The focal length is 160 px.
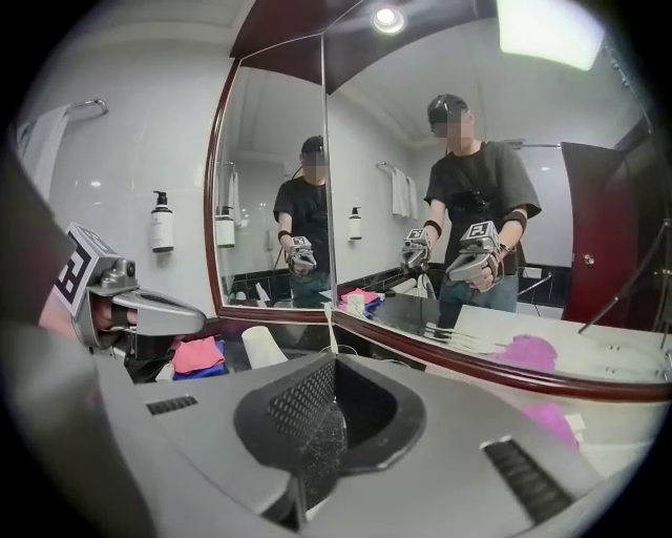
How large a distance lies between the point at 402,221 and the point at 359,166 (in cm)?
61.8

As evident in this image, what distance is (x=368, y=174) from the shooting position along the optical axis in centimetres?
91.0

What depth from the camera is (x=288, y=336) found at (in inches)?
16.60

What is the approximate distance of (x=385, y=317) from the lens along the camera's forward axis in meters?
0.623

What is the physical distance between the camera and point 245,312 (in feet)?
1.389

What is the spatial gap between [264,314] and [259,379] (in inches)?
15.83

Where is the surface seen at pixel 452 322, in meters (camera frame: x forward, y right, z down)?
(0.520, 0.444, 0.197)

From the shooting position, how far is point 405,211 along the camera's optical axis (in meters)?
1.180

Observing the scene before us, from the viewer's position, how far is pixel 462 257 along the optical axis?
1.125 feet

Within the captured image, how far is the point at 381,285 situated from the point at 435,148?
5.037 ft

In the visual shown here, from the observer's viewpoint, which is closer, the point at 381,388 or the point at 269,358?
the point at 381,388

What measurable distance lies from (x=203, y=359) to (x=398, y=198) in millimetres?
1384

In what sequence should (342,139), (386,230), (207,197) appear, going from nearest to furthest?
(207,197) < (342,139) < (386,230)

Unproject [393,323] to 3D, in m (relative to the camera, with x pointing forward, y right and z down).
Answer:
(0.574, 0.213, 0.199)

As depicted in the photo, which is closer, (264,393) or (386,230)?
(264,393)

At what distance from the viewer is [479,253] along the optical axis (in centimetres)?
30.8

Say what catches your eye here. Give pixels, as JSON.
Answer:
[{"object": "handle", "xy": [333, 343]}]

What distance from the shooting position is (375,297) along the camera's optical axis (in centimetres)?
75.9
